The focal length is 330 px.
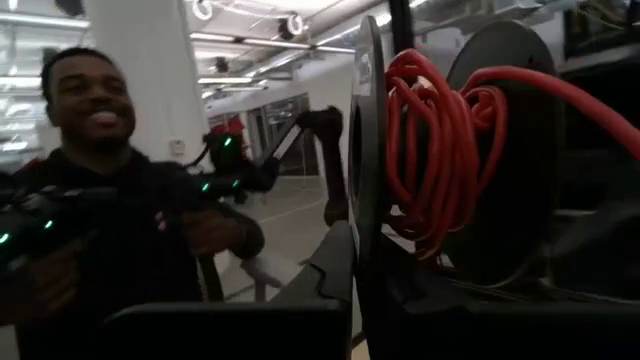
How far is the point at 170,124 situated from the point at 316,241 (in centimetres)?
171.2

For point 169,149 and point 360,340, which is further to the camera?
point 169,149

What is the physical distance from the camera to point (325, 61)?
204.58 inches

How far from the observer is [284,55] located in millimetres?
5131

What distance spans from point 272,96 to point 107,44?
3.083 metres

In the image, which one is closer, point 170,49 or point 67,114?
point 67,114

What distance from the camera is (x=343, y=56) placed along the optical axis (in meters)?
5.196

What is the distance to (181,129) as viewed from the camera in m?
2.539

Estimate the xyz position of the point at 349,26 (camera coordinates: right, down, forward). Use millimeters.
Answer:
(411, -2369, 4922)

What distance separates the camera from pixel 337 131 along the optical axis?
784mm

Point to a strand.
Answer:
(562, 86)

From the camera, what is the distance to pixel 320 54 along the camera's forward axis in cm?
518.6

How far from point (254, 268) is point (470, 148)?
867mm

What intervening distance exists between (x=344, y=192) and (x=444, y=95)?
73.7cm

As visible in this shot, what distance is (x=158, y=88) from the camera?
95.29 inches

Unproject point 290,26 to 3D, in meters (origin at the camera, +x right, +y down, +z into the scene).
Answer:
(-0.457, -2.217, 4.604)

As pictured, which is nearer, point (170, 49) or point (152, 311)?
point (152, 311)

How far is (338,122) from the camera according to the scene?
781 mm
